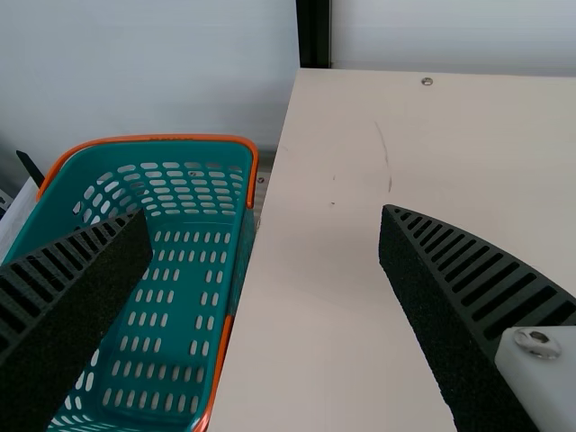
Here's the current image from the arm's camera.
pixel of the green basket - (145, 141)
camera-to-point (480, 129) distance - 0.421 metres
